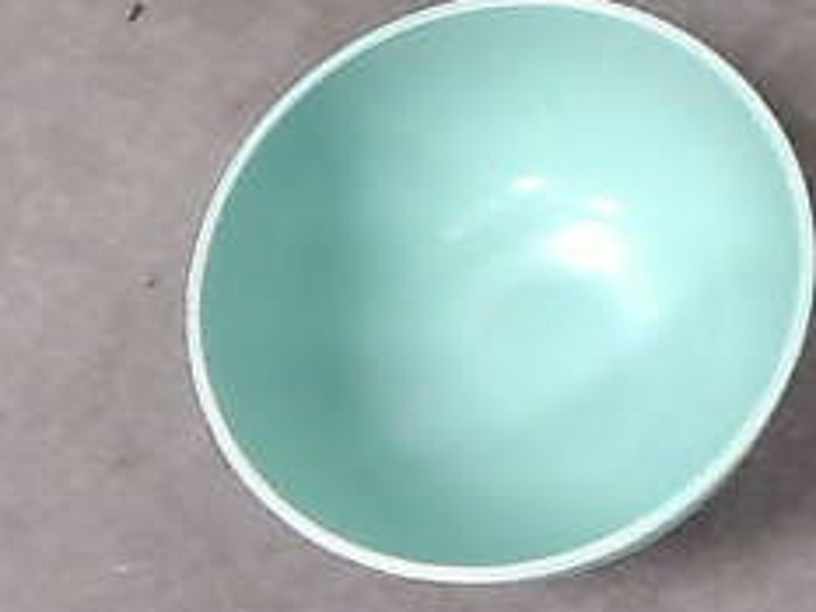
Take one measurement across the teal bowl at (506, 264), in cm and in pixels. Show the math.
Actual size ≈ 12.0 cm
Edges: (276, 514), (727, 64)
Size in pixels = √((727 − 276)² + (514 − 64)²) = 637 px
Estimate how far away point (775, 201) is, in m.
0.295
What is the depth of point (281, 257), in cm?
33.9
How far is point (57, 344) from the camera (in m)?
0.388
